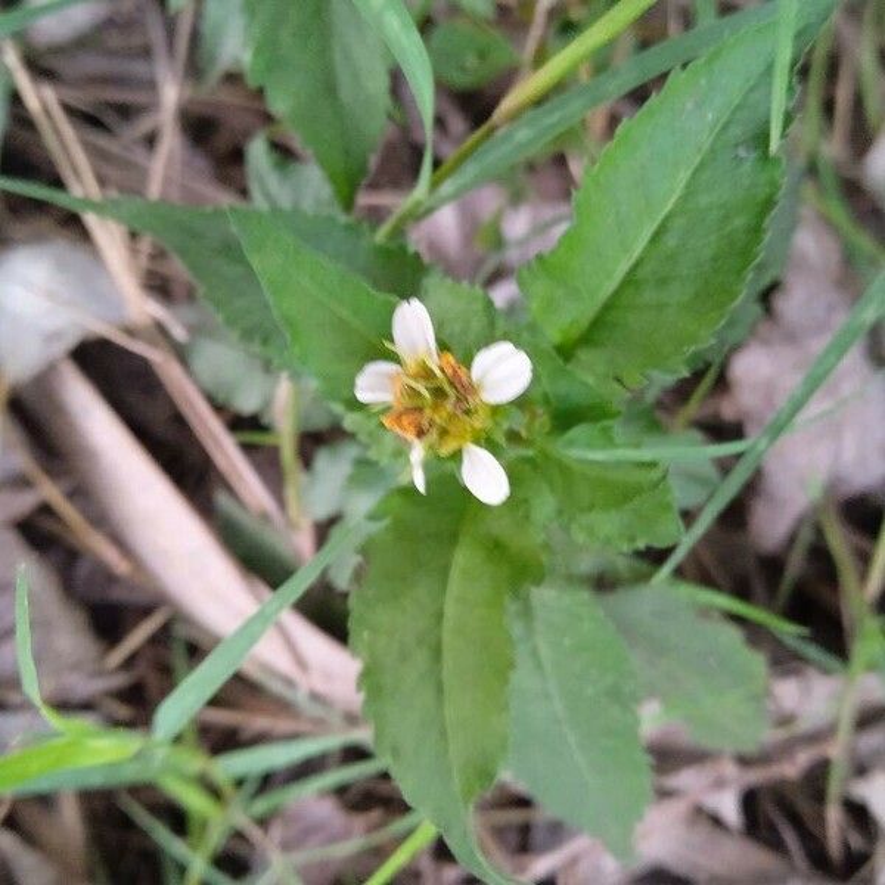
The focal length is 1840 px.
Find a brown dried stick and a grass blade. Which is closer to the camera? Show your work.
Brown dried stick: at (177, 534), depth ≈ 23.1 cm
Grass blade: at (241, 643), depth ≈ 18.0 cm
Comparison: 18.0 < 23.1
Answer: grass blade
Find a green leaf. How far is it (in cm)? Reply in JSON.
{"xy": [443, 646], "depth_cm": 17.5}
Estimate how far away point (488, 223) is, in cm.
24.2
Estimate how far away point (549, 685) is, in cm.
20.5
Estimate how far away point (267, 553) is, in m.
0.235
